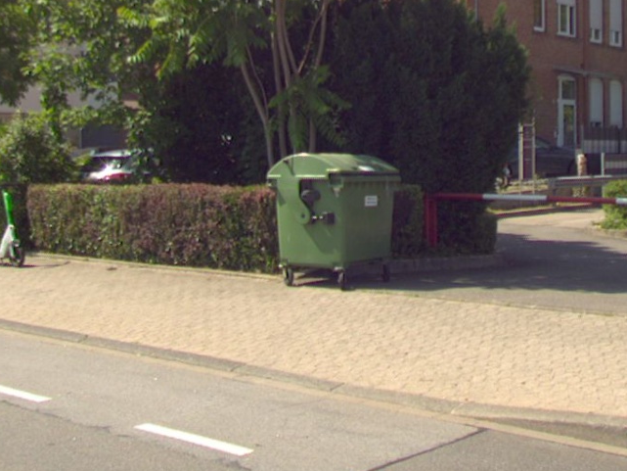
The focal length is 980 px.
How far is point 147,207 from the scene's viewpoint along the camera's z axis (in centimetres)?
1297

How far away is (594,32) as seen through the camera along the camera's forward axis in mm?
40928

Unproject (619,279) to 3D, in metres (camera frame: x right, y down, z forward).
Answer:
(3.89, 0.53, 12.38)

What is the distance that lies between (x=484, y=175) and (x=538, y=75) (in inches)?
63.2

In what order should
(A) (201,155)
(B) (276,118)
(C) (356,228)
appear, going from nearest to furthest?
(C) (356,228) → (B) (276,118) → (A) (201,155)

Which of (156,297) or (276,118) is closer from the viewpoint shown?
(156,297)

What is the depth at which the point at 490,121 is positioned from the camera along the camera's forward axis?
13807 millimetres

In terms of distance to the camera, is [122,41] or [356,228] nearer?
[356,228]

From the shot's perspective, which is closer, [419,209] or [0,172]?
[419,209]

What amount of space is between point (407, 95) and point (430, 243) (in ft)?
7.07

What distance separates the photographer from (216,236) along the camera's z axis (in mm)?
12113

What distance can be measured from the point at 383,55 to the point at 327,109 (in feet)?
4.98

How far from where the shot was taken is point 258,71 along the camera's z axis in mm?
14378

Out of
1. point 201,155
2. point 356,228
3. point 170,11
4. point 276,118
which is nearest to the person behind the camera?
point 356,228

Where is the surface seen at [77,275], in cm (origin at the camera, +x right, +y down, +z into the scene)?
(-305, 50, 1284)

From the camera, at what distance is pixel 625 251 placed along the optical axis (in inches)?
653

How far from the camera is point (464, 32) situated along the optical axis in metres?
13.6

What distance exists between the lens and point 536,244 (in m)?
18.1

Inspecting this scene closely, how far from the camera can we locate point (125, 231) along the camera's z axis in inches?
523

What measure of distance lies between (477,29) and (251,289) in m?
5.60

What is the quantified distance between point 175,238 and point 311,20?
4115 millimetres

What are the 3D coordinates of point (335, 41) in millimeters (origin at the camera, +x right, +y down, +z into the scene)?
(310, -2647, 13527)

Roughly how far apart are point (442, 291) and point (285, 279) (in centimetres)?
196
